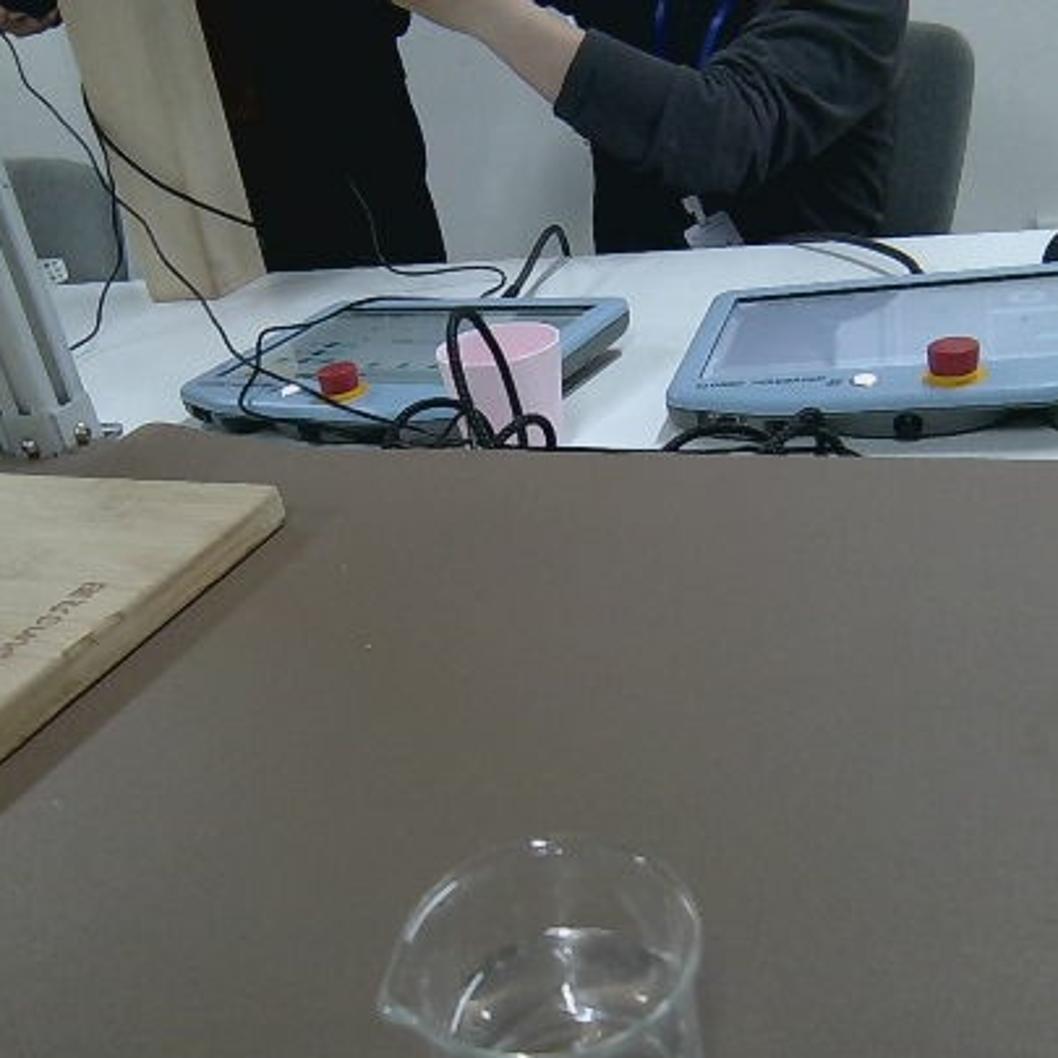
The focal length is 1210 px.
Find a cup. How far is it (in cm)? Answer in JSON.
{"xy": [542, 973], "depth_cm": 21.9}
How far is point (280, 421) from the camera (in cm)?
84.3
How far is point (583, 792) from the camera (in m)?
0.319
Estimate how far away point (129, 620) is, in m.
0.416
